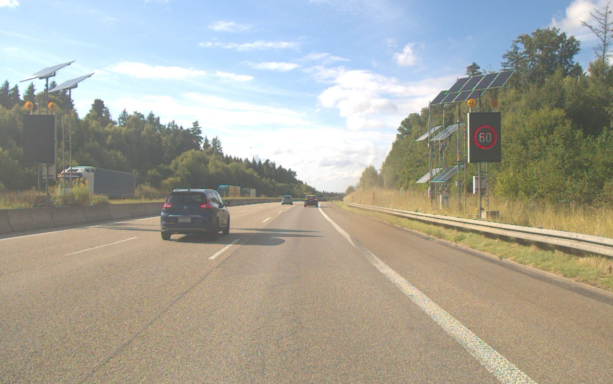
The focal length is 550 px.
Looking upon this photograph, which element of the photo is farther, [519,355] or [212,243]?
[212,243]

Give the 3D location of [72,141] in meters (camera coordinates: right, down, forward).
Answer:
(-11.73, -2.42, 27.87)

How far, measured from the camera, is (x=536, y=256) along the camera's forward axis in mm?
12907

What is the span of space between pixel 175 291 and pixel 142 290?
0.55m

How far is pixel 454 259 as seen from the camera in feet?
46.1

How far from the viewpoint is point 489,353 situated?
17.9ft

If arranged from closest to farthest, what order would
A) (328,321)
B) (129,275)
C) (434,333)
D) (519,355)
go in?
(519,355) < (434,333) < (328,321) < (129,275)

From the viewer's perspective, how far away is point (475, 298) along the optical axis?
28.1ft

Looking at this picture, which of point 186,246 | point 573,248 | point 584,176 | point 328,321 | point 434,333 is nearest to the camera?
point 434,333

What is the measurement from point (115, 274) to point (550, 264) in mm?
9081

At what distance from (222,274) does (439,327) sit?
5282 millimetres

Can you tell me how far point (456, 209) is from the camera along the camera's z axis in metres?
26.2

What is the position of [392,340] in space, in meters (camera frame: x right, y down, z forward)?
(0.93, 1.52, 5.97)

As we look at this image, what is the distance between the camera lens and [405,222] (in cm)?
2874

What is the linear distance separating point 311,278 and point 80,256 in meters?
6.35

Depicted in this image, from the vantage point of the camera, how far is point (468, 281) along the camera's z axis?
10.1 m

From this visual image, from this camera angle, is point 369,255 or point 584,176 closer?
point 369,255

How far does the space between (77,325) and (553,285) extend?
8.37 metres

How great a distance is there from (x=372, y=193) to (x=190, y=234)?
50.4 m

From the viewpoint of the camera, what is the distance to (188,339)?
5927mm

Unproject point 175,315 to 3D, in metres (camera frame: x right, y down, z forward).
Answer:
(-1.66, 1.49, 7.01)

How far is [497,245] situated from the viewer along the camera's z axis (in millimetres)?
15924
